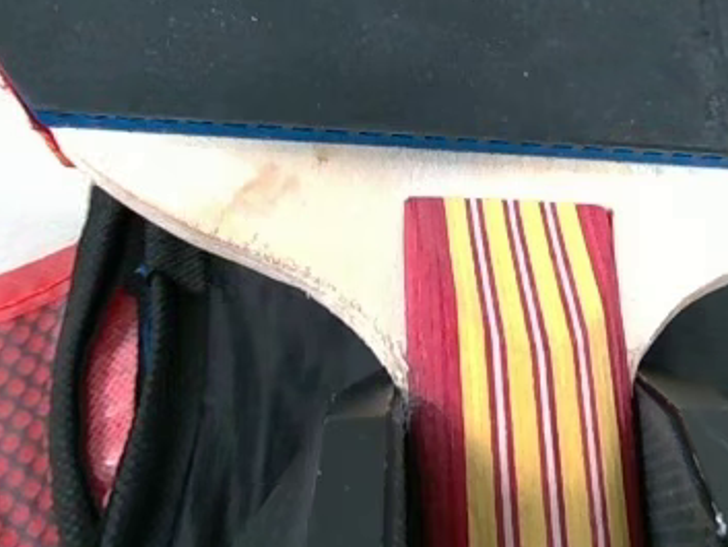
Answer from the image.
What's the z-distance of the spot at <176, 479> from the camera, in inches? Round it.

5 inches.

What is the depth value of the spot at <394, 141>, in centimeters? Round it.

10 centimeters.

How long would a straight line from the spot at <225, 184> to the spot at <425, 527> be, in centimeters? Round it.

5 centimeters.

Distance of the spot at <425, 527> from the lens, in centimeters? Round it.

8 centimeters.

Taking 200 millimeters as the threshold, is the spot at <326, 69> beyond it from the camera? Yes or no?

No.

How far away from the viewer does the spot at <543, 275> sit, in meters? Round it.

0.09 meters.

